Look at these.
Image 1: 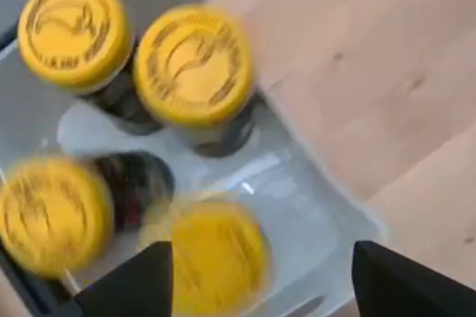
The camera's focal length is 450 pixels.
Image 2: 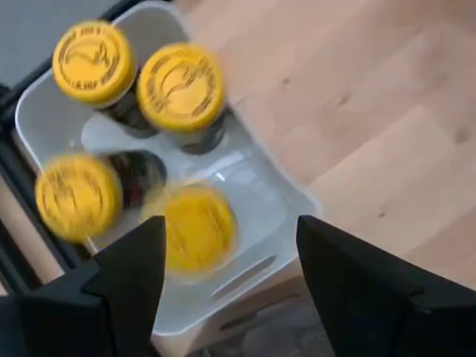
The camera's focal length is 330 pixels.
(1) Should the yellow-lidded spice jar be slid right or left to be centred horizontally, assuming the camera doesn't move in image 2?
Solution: Right.
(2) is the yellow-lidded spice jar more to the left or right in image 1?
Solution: Left.
